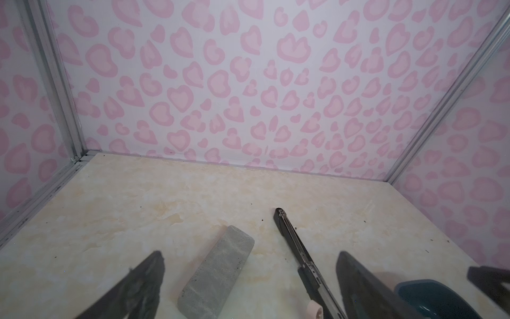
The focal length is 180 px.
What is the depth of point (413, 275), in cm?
43.5
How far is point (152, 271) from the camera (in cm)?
8.4
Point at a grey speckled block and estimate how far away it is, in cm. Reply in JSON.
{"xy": [204, 294], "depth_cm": 28.3}
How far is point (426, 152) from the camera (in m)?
0.70
